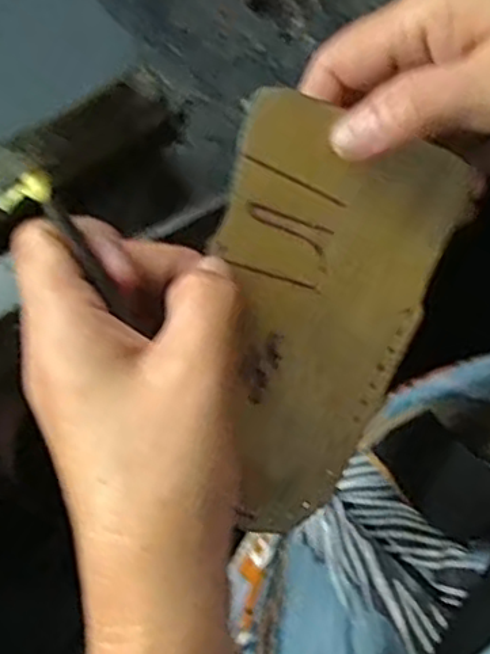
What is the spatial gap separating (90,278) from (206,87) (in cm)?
14.6

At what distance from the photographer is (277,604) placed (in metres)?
0.37

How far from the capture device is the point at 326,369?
277 mm

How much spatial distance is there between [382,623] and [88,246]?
19.3 centimetres

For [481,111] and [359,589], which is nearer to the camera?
[481,111]

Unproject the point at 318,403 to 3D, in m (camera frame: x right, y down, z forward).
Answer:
(0.026, 0.027, 0.277)

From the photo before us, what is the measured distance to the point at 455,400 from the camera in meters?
0.36

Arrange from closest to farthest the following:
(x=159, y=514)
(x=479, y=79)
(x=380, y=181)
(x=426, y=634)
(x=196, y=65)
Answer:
(x=159, y=514)
(x=479, y=79)
(x=380, y=181)
(x=426, y=634)
(x=196, y=65)

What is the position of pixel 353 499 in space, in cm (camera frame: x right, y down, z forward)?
(4.9, 7.9, 35.9)

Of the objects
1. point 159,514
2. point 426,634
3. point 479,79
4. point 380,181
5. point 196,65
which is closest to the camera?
point 159,514

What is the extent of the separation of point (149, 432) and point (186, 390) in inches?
0.61

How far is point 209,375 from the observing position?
21.9 centimetres

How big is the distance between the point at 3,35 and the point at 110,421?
0.18 meters

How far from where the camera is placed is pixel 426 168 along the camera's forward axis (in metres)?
0.27

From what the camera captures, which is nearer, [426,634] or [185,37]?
[426,634]

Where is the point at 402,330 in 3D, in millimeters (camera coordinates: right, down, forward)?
(56, 1, 284)

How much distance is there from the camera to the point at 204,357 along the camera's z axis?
0.722ft

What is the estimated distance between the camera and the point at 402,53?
258mm

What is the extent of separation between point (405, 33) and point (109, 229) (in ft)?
0.37

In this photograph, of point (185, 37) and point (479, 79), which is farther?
point (185, 37)

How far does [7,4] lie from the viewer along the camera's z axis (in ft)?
1.02

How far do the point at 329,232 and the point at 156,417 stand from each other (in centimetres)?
9.8

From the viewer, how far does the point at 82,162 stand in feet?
1.06
